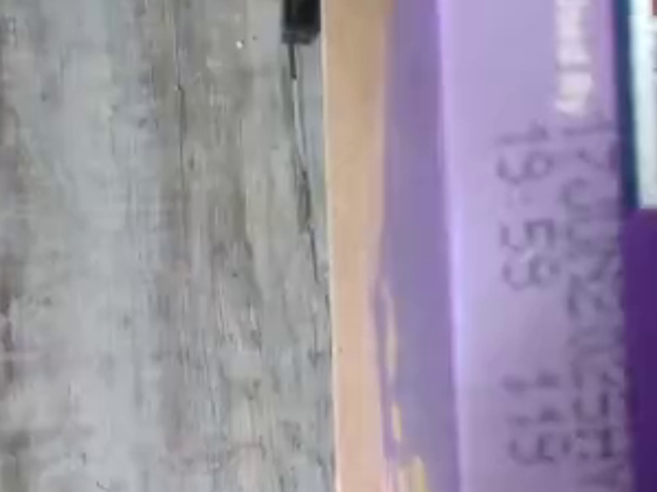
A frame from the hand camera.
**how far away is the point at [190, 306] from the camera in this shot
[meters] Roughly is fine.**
~0.36 meters

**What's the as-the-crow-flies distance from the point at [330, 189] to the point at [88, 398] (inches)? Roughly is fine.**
~4 inches

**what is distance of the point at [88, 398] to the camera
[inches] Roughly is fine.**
~14 inches

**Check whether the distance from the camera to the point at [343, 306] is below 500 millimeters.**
yes

